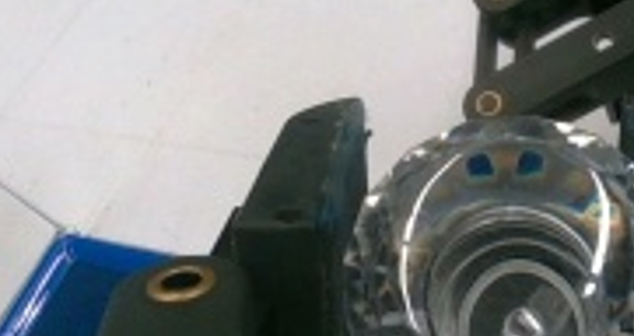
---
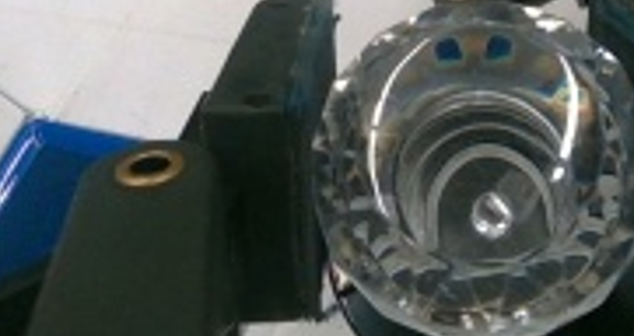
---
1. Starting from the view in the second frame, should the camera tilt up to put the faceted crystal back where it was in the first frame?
yes
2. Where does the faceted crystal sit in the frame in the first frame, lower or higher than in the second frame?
lower
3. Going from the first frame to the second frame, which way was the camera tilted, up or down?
down
